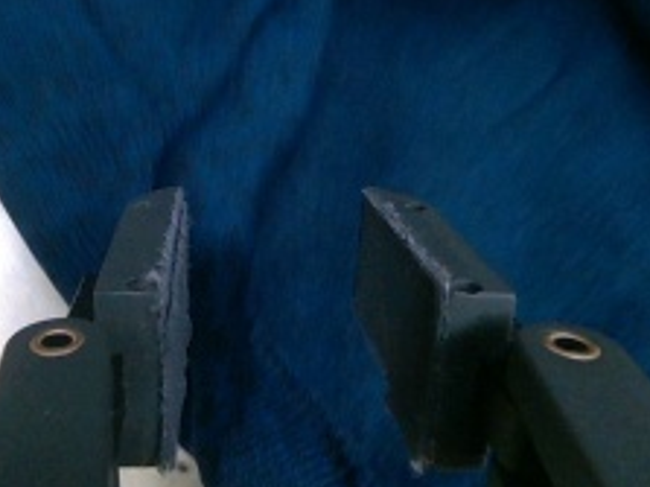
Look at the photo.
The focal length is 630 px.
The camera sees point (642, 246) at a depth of 7.3 in.
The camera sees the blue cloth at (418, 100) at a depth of 6.9 in.
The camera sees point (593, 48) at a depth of 7.7 in.
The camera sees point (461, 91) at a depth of 7.1 in.
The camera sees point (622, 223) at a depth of 7.3 in.
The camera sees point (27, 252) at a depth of 5.6 in.
